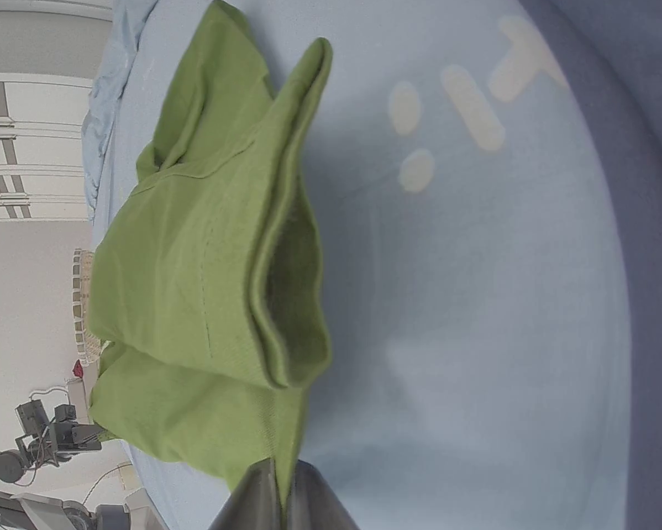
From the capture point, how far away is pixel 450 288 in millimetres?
68

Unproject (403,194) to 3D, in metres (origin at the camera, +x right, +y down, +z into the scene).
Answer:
(0.019, -0.019, 0.077)

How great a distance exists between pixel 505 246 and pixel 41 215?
9.178ft

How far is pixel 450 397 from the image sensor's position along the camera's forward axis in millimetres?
65

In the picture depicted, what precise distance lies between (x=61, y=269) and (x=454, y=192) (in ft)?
10.431

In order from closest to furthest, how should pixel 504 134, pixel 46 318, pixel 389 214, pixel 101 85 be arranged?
pixel 504 134, pixel 389 214, pixel 101 85, pixel 46 318

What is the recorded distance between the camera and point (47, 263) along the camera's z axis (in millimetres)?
1887

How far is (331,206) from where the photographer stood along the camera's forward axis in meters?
0.095

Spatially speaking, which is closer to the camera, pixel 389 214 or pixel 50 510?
pixel 389 214

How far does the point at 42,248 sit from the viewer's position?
1.797 meters

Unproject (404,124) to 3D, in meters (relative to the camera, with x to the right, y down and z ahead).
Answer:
(0.021, -0.038, 0.077)

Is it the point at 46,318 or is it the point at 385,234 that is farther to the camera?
the point at 46,318

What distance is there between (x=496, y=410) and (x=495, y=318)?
21mm

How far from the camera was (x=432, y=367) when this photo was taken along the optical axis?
6.9 cm

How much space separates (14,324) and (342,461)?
11.304ft

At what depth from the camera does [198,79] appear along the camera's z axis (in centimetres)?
15.0

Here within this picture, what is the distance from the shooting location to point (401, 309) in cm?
7.6

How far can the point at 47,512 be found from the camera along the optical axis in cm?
20.5

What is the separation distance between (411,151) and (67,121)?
69.47 inches

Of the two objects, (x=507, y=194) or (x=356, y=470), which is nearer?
(x=507, y=194)

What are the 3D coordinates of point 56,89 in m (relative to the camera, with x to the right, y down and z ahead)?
(-1.143, -0.863, 0.829)

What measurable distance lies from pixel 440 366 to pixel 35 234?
9.940 ft

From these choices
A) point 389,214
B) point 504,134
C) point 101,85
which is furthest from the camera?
point 101,85
